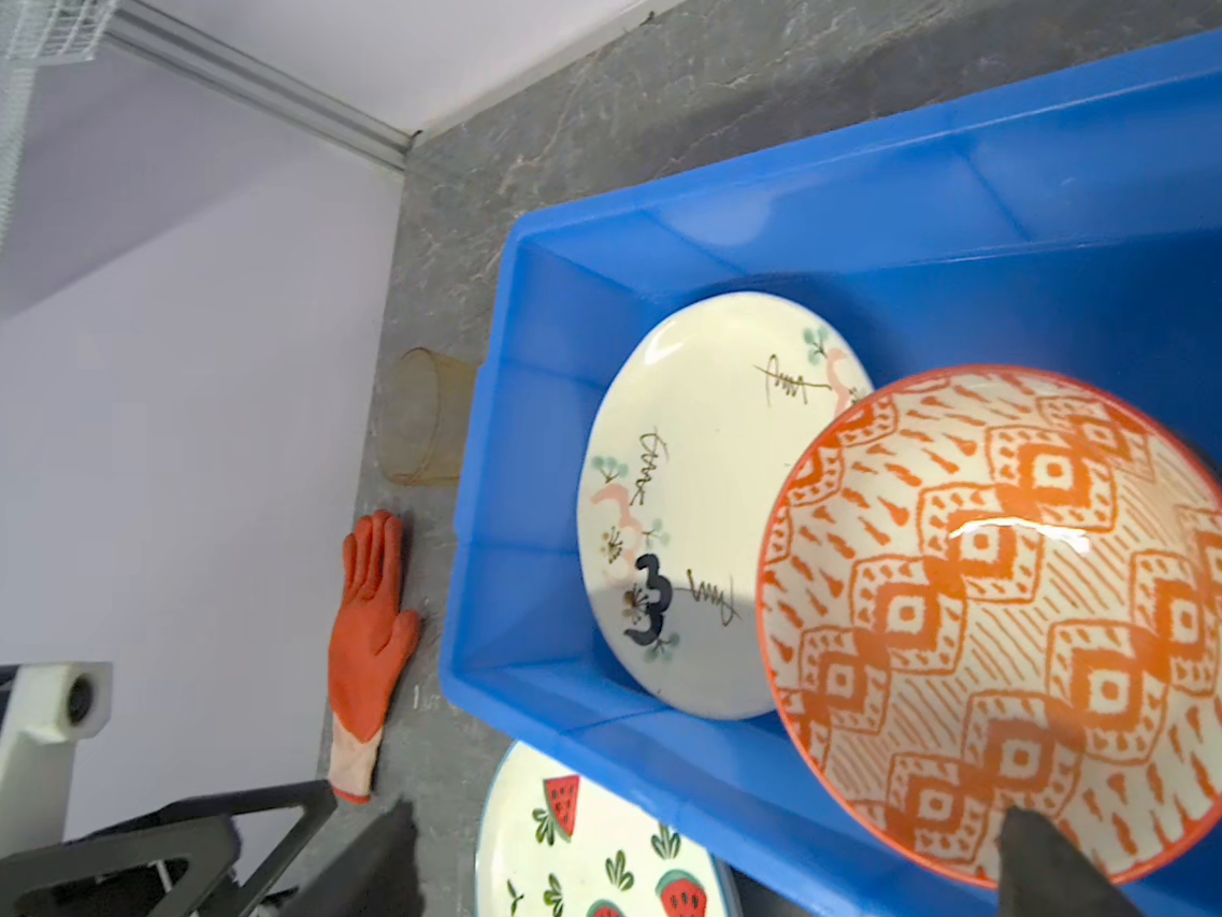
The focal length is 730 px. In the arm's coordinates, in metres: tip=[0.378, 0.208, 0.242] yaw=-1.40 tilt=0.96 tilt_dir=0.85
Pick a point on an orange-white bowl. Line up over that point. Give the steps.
Orange-white bowl: at (1017, 622)
Going straight down, the gripper lands at: (1051, 728)
Error right in the picture ≈ -0.008 m
Error up in the picture ≈ 0.027 m
Picture right, in the arm's axes = (cos(yaw), sin(yaw)) = (cos(-1.40), sin(-1.40)) = (0.170, -0.985)
Picture up, in the arm's axes = (-sin(yaw), cos(yaw)) = (0.985, 0.170)
Move = error right * picture right + error up * picture up = -0.008 * (0.170, -0.985) + 0.027 * (0.985, 0.170) = (0.025, 0.012) m
Target = tip + move = (0.378, 0.208) + (0.025, 0.012) = (0.403, 0.220) m
Length of the move = sqrt(0.025^2 + 0.012^2) = 0.028 m
Lined up already (within 0.02 m)? 0.028 >= 0.02, so no
